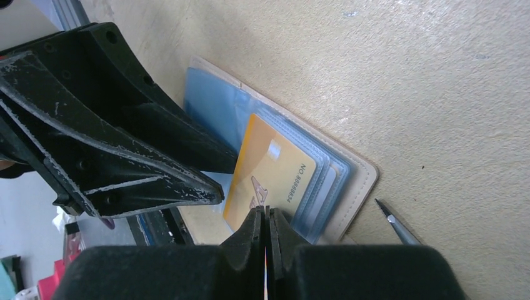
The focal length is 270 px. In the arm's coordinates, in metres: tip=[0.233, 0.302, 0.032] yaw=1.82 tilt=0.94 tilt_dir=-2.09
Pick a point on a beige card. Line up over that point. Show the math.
Beige card: pixel (275, 167)
Where the gripper would land: (275, 198)
Gap right in the image ≈ -0.001 m
Gap up in the image ≈ 0.018 m
Image right, in the arm's axes = (cos(yaw), sin(yaw)) = (cos(1.82), sin(1.82)) = (-0.247, 0.969)
Image up, in the arm's axes = (-sin(yaw), cos(yaw)) = (-0.969, -0.247)
Move = gap right · image right + gap up · image up = -0.001 · (-0.247, 0.969) + 0.018 · (-0.969, -0.247) = (-0.017, -0.005) m
Goal = tip + move = (0.233, 0.302) + (-0.017, -0.005) = (0.216, 0.297) m
Distance to move = √((-0.017)² + (-0.005)²) = 0.018 m
Lined up before moving (within 0.02 m)? 0.018 < 0.02, so yes
